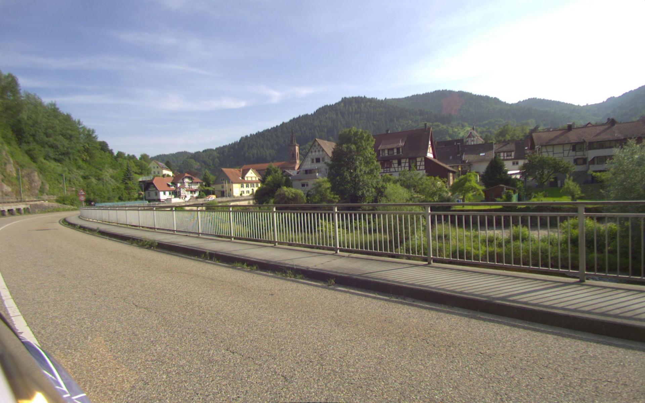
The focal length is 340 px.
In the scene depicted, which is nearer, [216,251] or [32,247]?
[216,251]

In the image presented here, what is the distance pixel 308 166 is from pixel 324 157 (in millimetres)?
4523

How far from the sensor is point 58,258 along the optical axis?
10.4 metres

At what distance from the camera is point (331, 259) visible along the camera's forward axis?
36.1 meters

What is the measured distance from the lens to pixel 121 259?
10.0 metres

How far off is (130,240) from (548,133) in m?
73.8

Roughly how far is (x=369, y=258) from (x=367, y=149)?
18956 mm

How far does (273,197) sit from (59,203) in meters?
50.7

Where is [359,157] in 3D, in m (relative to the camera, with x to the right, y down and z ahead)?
(5.98, -5.96, 47.82)

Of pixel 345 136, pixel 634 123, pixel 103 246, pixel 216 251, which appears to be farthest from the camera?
pixel 634 123

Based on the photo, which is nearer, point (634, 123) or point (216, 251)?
point (216, 251)

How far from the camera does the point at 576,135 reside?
61.0 metres

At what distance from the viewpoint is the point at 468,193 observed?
43.2 metres

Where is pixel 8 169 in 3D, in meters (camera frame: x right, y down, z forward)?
(-68.18, -6.72, 73.87)

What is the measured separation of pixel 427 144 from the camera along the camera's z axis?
6565 cm

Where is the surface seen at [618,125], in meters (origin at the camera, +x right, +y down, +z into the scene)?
(53.52, -12.90, 59.52)

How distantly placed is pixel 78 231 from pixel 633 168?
40.5 meters

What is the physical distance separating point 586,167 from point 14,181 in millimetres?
118123

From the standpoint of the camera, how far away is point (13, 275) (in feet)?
25.6

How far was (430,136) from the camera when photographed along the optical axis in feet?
226

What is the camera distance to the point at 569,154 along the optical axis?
2367 inches

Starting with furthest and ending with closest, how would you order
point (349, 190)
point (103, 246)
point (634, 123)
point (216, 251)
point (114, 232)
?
1. point (634, 123)
2. point (349, 190)
3. point (114, 232)
4. point (103, 246)
5. point (216, 251)

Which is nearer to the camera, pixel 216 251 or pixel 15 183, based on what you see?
pixel 216 251
